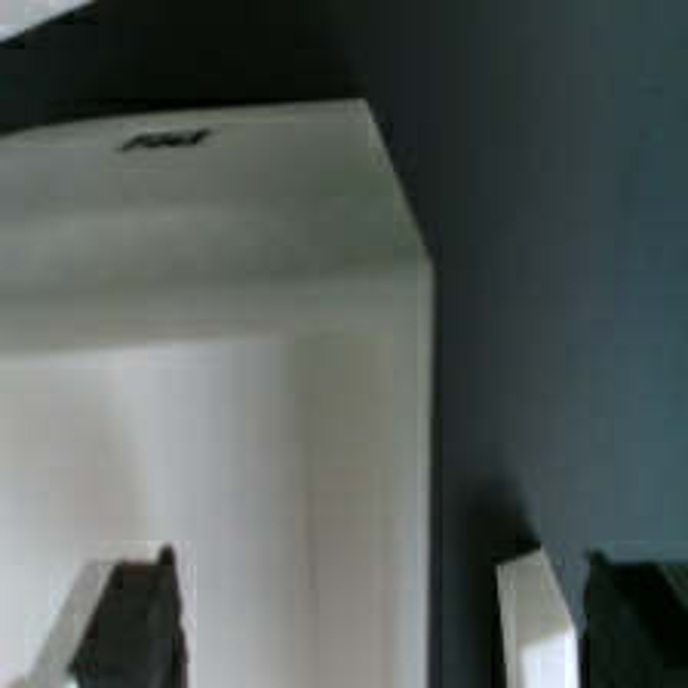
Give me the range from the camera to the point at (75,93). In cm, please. About 16.8 cm from the camera.
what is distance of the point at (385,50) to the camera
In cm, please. It's roughly 16.9 cm from the lens.
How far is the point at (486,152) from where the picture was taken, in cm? About 17.7 cm from the camera.
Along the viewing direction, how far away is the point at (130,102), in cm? I'd estimate 16.9 cm.
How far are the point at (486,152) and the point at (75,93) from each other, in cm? They're about 14.5 cm apart.
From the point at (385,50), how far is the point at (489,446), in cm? About 9.8 cm apart.
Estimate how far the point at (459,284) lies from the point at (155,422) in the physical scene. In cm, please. My estimate is 12.3 cm.
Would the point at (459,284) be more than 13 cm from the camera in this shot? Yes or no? yes
